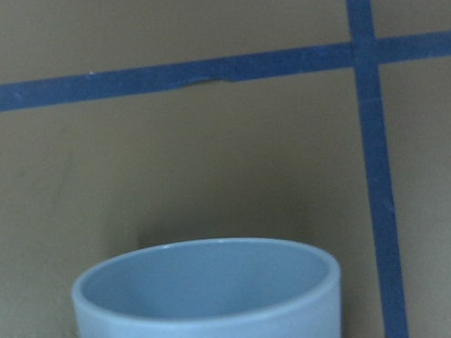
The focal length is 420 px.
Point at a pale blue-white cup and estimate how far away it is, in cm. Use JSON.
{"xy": [210, 335], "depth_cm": 9.8}
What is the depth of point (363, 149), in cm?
17.3
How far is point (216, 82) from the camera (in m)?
0.17
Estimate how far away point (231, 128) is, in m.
0.17
